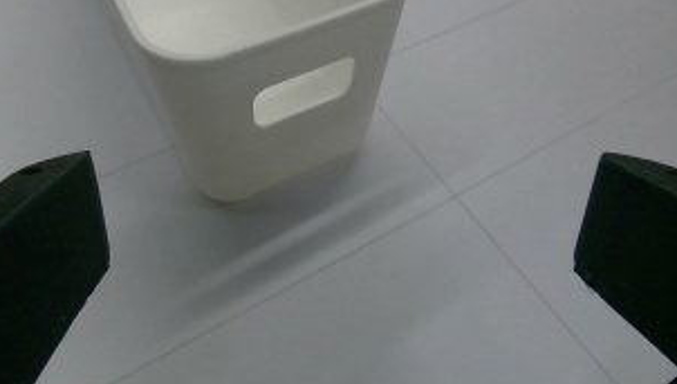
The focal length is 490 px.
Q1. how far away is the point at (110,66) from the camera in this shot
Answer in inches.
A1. Roughly 10.4in.

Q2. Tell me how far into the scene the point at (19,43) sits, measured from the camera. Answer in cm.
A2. Estimated at 27.0cm.

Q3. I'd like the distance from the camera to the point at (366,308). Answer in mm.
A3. Looks like 200mm.

